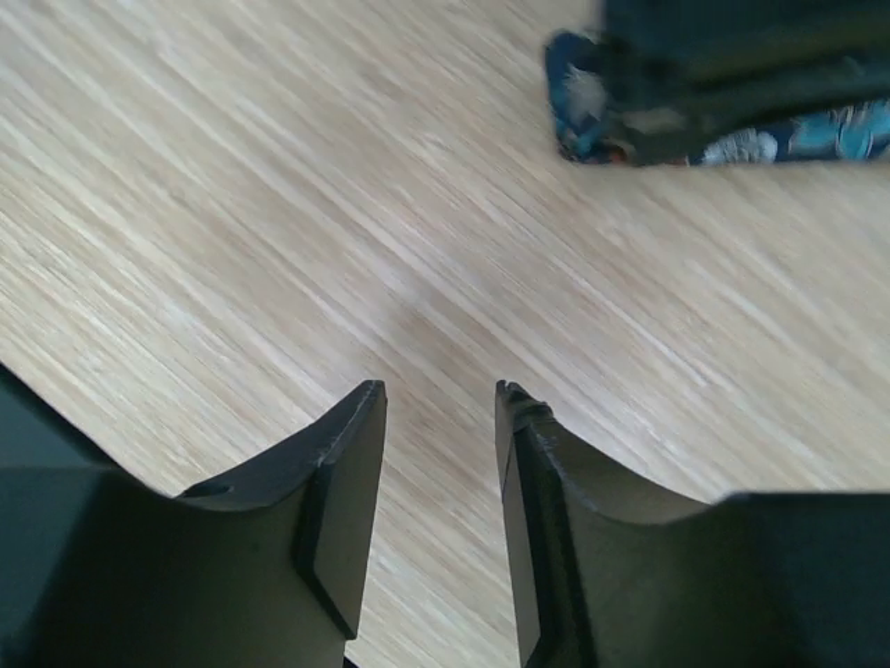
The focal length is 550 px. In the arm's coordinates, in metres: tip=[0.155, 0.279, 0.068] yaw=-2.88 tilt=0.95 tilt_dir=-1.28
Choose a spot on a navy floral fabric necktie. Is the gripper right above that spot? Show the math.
Navy floral fabric necktie: pixel (848, 132)
Where the gripper would land: (445, 392)
Error right in the picture ≈ 0.141 m
Error up in the picture ≈ 0.092 m
Picture right, in the arm's axes = (cos(yaw), sin(yaw)) = (cos(-2.88), sin(-2.88)) = (-0.966, -0.259)
Picture up, in the arm's axes = (-sin(yaw), cos(yaw)) = (0.259, -0.966)
Move = error right × picture right + error up × picture up = 0.141 × (-0.966, -0.259) + 0.092 × (0.259, -0.966) = (-0.112, -0.125) m
New position = tip + move = (0.155, 0.279) + (-0.112, -0.125) = (0.043, 0.154) m
Length of the move = √((-0.112)² + (-0.125)²) = 0.168 m
Lined up (within 0.02 m)? 0.168 ≥ 0.02, so no
